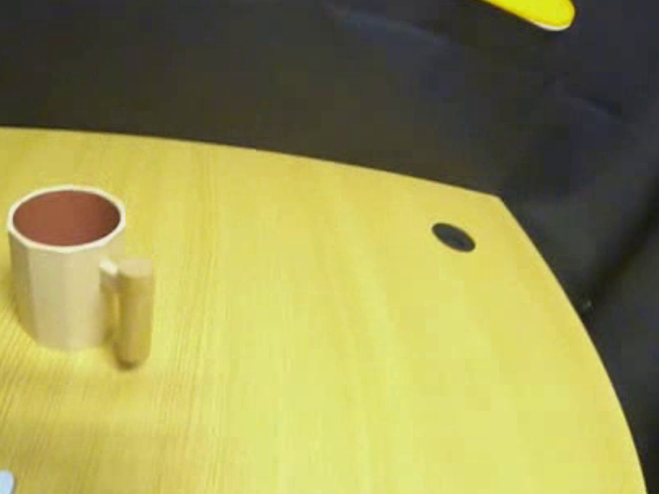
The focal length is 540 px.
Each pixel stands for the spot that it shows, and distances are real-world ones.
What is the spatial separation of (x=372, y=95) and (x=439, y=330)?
1.009 feet

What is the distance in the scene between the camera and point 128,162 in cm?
54.5

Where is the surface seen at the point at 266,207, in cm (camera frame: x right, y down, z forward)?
(-6.3, -4.4, 53.5)

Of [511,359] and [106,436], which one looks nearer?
[106,436]

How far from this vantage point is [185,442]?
28.4cm

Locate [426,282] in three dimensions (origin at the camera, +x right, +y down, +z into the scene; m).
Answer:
(0.097, 0.035, 0.508)

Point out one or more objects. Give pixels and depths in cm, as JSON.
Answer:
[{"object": "worktop", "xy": [416, 441], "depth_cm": 34.5}, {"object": "cup", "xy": [66, 264], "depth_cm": 26.9}]

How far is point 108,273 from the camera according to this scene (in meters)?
0.280

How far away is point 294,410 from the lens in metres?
0.333

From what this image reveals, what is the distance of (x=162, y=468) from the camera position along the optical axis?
0.866 feet

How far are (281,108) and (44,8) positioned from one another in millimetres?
288

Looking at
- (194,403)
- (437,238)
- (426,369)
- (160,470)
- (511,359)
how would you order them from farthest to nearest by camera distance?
(437,238) > (511,359) > (426,369) > (194,403) > (160,470)

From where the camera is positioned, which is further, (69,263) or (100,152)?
(100,152)

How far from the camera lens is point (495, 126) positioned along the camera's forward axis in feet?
2.096

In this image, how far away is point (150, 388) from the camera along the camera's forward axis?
0.308 meters

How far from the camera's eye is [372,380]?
379 mm

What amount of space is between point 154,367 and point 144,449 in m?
0.070

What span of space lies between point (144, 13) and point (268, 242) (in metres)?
0.292
